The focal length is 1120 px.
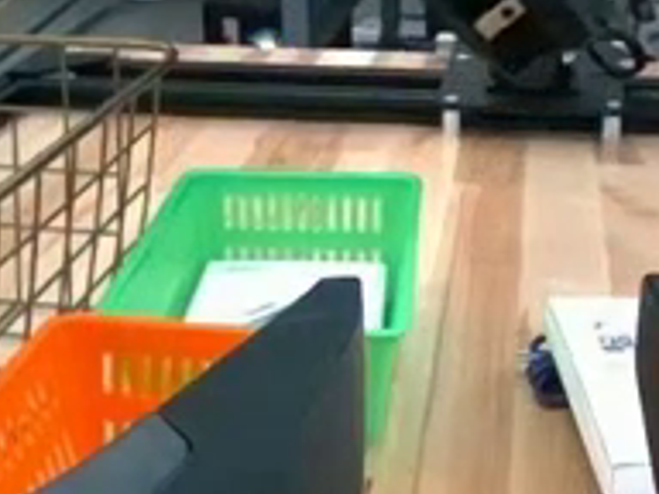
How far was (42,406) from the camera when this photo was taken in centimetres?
37.9

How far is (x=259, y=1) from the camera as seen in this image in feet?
8.805

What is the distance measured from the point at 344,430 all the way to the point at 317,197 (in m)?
0.441

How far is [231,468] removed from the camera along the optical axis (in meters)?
0.069

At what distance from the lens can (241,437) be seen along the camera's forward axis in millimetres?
73

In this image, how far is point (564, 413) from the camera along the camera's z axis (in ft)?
1.455

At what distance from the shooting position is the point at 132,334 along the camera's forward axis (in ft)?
1.293

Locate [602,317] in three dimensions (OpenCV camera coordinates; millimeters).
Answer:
(108, 27, 436)

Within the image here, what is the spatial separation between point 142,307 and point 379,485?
11.5 cm

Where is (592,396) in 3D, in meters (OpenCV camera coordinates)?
(0.092, 0.051, 0.387)

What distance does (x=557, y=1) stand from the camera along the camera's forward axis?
452 millimetres

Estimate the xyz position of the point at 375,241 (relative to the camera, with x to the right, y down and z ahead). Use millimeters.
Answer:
(23, -3, 526)

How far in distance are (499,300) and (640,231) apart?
0.377 ft

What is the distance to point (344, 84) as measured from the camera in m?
0.820

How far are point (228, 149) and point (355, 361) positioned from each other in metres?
0.650

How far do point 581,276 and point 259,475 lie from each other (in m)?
0.501

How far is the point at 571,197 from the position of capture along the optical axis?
64.6 cm
